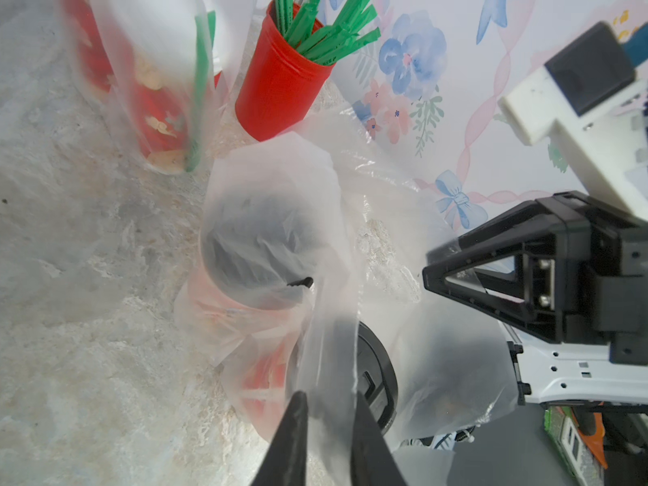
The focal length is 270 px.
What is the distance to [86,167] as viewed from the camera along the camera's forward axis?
31.3 centimetres

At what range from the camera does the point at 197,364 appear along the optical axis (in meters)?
0.298

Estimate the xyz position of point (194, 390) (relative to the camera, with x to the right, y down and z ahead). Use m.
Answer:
(-0.136, 0.145, 0.289)

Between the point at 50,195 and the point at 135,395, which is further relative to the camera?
the point at 50,195

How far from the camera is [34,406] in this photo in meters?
0.229

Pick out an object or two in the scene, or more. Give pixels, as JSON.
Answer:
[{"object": "clear plastic carrier bag", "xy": [328, 235]}]

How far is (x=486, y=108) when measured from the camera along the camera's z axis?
0.520 m

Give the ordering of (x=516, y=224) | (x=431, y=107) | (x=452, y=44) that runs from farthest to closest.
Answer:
(x=431, y=107) > (x=452, y=44) > (x=516, y=224)

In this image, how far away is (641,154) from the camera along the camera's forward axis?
0.133 metres

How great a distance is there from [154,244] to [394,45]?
0.594m

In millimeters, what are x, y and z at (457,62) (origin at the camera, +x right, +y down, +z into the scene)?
(259, -326, 523)

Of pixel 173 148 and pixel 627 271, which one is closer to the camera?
pixel 627 271

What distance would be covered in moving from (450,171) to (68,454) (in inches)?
27.61

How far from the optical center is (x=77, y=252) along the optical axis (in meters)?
0.280

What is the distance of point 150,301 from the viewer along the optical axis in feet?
0.974

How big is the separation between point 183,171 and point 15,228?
16.1 centimetres

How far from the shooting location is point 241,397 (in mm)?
293

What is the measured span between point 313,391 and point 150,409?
254 mm
